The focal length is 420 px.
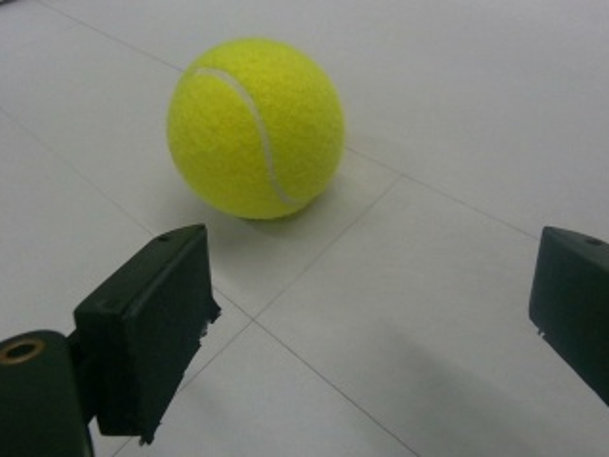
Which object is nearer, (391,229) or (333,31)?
(391,229)

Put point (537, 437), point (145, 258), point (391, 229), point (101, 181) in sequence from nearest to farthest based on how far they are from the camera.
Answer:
point (145, 258) < point (537, 437) < point (391, 229) < point (101, 181)

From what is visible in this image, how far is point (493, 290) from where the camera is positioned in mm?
143

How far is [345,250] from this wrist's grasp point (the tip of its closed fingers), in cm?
5.1

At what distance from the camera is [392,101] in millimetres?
224

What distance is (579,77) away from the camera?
0.221 meters

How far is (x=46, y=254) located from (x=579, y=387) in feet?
0.670

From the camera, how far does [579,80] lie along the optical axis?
21.9 cm

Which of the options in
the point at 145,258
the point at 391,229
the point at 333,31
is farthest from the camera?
the point at 333,31

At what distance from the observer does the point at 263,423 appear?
0.125 meters

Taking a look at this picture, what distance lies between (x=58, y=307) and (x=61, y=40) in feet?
0.814

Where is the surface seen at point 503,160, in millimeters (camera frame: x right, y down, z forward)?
(92, -31, 185)

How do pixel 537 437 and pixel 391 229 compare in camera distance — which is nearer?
pixel 537 437

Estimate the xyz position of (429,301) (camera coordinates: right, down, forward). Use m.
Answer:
(0.044, 0.026, 0.144)

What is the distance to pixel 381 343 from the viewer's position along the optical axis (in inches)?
5.37

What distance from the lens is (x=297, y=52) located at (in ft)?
0.489

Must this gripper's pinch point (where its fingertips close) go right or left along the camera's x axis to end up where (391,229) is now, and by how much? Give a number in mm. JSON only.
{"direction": "right", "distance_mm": 19}

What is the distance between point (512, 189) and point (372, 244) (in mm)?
68

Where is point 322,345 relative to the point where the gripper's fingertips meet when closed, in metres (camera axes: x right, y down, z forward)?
(-0.010, 0.033, 0.027)

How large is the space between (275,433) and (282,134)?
92 millimetres

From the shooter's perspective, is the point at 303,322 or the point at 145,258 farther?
the point at 303,322

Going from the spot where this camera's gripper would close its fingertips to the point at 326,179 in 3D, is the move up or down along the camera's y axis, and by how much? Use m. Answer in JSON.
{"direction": "up", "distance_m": 0.024}

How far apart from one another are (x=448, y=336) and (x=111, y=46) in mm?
303

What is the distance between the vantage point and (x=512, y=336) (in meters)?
0.132

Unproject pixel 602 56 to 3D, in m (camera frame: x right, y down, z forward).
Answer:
(0.177, -0.102, 0.232)

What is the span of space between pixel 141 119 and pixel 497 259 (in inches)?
7.90

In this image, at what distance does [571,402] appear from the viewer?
0.382 ft
